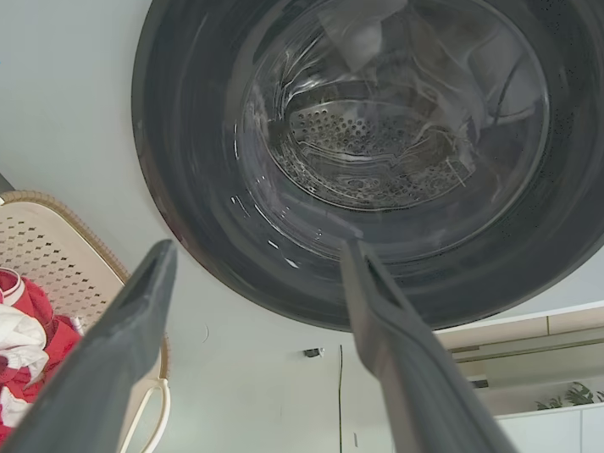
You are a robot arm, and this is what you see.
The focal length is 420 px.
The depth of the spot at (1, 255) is 430 millimeters.
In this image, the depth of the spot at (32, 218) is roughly 406 millimeters.
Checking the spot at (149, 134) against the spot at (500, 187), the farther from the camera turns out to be the spot at (500, 187).
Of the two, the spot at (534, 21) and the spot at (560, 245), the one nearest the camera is the spot at (534, 21).
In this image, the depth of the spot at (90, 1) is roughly 360 millimeters.
